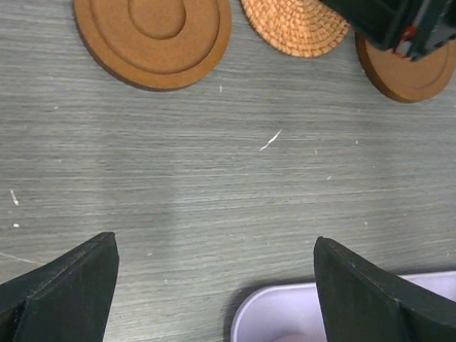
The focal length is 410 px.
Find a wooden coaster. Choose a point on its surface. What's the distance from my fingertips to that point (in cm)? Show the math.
Where the fingertips would meet: at (214, 244), depth ≈ 14.9 cm
Wooden coaster: at (152, 10), depth ≈ 27.8 cm
Ahead = object depth - fingertip depth = 27.8 - 14.9 = 12.9 cm
Right of the fingertips ≈ -4.5 cm
Down from the fingertips ≈ -14.7 cm
Distance = sqrt(ahead^2 + right^2 + down^2) = sqrt(12.9^2 + (-4.5)^2 + (-14.7)^2) = 20.1 cm
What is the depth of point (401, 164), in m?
0.364
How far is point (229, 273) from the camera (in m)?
0.302
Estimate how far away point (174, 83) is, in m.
0.279
